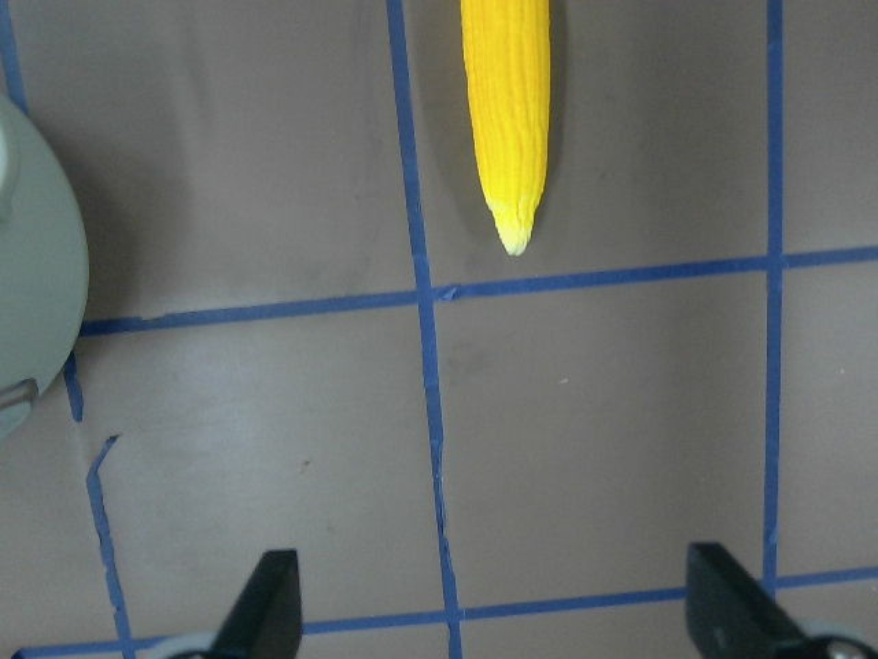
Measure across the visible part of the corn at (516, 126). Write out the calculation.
Actual span ≈ 4.4 cm
Edges: (472, 128), (548, 125)
Apparent span = sqrt((548 - 472)^2 + (128 - 125)^2) = 76 px
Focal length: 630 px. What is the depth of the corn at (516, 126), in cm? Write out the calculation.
Distance from the camera = focal length * actual span / apparent span = 630 * 4.4 / 76 = 36.5 cm
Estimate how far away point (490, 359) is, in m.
0.434
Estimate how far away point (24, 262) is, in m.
0.328
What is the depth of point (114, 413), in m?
0.436
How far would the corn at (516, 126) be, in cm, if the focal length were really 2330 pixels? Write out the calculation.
Distance from the camera = focal length * actual span / apparent span = 2330 * 4.4 / 76 = 134.9 cm
